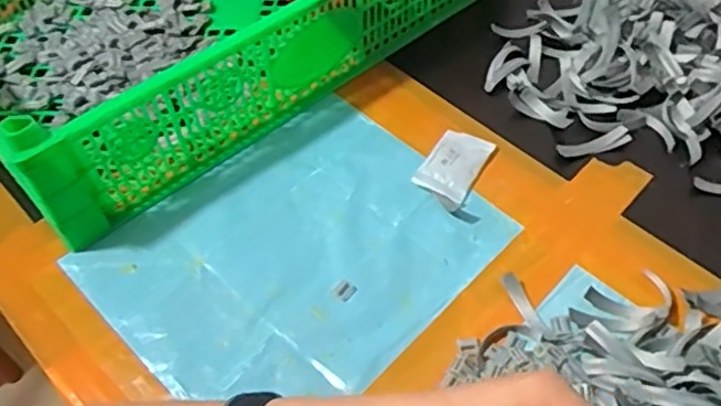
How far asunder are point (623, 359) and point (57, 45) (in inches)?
19.74

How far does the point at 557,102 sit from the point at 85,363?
391 mm

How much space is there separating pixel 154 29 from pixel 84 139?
19.5cm

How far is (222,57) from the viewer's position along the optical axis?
47.3cm

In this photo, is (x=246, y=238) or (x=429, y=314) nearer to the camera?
(x=429, y=314)

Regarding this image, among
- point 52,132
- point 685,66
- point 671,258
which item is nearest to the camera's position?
point 52,132

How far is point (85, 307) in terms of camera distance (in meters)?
0.453

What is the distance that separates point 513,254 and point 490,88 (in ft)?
0.530

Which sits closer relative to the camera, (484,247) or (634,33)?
(484,247)

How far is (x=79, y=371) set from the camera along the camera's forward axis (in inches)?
16.77

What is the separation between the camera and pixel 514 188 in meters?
0.499

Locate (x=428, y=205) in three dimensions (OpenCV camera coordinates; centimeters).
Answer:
(4.8, 0.2, 49.3)

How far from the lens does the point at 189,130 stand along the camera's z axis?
1.659 feet

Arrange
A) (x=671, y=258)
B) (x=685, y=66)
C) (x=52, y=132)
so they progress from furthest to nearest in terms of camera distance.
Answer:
(x=685, y=66), (x=671, y=258), (x=52, y=132)

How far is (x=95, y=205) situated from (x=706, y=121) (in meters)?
0.444

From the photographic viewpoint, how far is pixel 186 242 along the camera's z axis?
1.585ft

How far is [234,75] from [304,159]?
0.082 meters

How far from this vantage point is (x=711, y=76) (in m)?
0.527

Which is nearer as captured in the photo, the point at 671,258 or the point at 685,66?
the point at 671,258

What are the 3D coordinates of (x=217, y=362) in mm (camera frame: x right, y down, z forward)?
(-88, 99, 427)

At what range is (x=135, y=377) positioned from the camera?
424 millimetres

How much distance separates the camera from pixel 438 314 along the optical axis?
0.440 meters

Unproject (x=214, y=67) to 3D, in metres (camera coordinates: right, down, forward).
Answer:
(-0.101, -0.093, 0.477)
